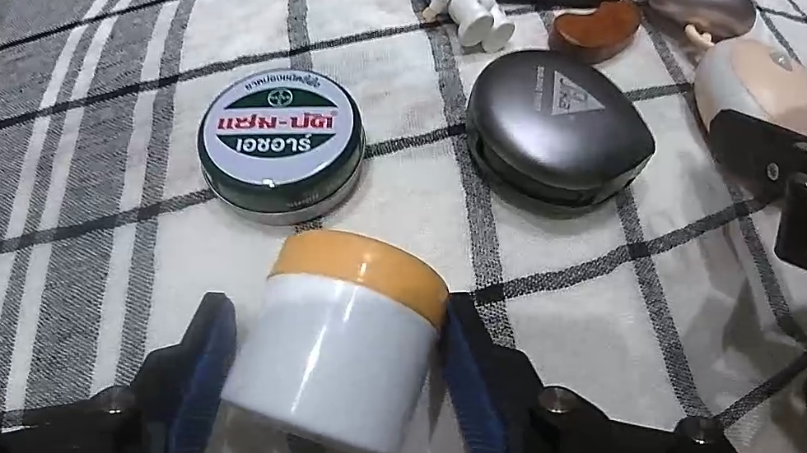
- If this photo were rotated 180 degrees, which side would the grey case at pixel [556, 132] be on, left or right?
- left
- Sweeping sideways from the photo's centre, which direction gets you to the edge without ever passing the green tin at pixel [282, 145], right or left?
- right
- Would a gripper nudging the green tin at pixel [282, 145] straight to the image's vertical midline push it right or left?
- right
